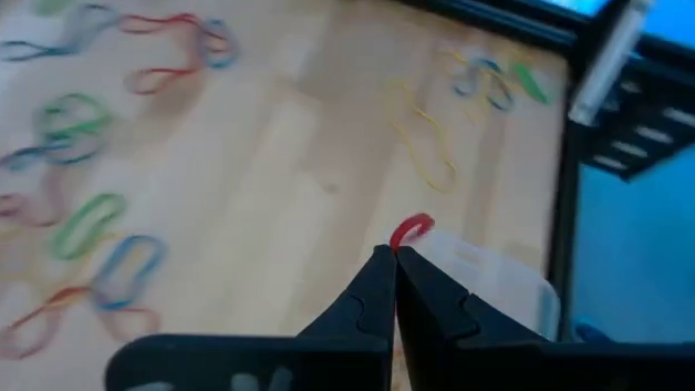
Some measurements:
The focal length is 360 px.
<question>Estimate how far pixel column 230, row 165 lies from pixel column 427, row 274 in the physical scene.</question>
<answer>33.2 centimetres.</answer>
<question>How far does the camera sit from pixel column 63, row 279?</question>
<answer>31.8 centimetres.</answer>
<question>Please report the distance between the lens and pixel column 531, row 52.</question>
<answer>49.5 centimetres.</answer>
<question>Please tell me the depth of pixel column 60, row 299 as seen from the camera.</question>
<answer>31.1 centimetres.</answer>
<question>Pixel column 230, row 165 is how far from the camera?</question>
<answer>37.9 centimetres.</answer>
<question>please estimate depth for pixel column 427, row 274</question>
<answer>8.4 centimetres.</answer>
